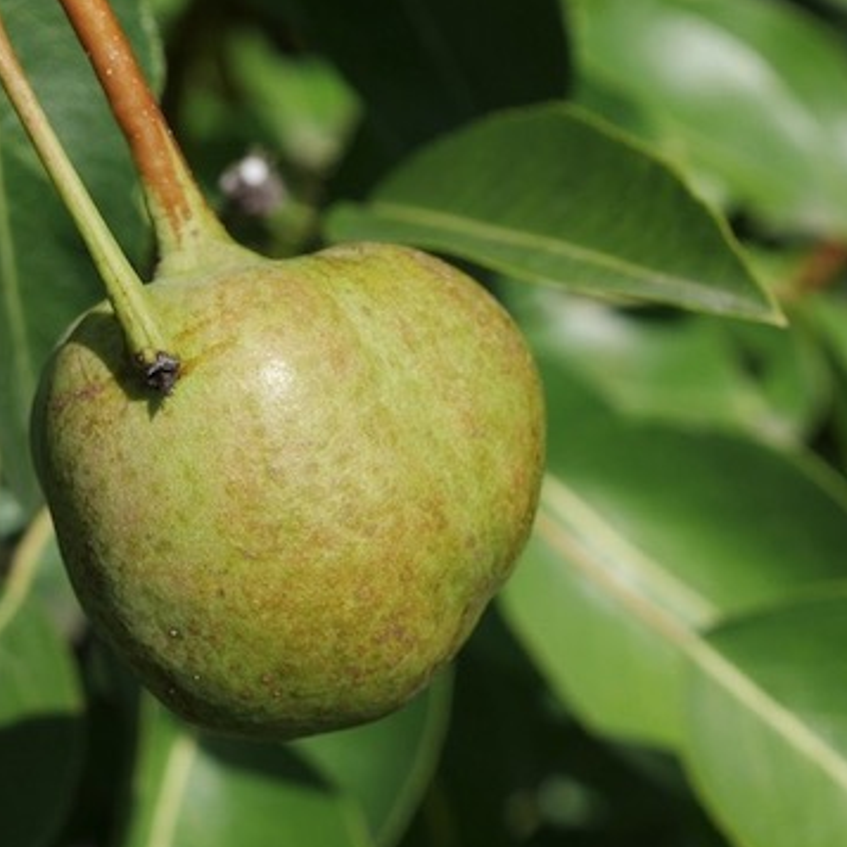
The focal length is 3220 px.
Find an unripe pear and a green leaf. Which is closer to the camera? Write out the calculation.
Unripe pear: at (295, 480), depth ≈ 25.2 cm
Green leaf: at (5, 172), depth ≈ 30.6 cm
Depths: 25.2 < 30.6
Closer to the camera: unripe pear
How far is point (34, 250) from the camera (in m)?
0.305
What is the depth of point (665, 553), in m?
0.386
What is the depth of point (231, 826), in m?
0.374
